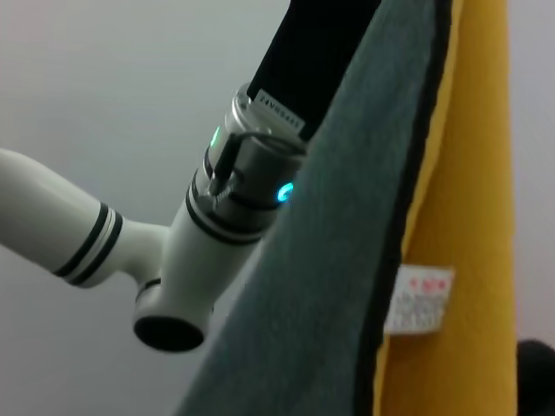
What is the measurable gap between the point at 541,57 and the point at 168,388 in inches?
19.45

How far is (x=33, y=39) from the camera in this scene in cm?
57.6

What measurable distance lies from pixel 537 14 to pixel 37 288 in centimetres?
55.5

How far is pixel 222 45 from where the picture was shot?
0.59 meters

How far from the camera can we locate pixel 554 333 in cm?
63.6

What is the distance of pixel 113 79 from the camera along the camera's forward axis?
1.915 ft

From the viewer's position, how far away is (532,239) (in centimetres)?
62.7

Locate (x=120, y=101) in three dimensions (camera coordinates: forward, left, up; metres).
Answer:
(0.585, 0.149, 0.102)

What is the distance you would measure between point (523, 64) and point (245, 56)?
0.27 meters

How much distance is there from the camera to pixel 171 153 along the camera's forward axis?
23.33 inches

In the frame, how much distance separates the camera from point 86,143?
585mm

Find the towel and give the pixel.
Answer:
[311, 311]

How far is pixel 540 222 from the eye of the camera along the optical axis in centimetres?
62.6

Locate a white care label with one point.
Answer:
(418, 300)

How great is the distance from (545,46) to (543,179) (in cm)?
13.0

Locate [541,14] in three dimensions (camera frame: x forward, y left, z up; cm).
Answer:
(61.3, -25.8, 18.9)
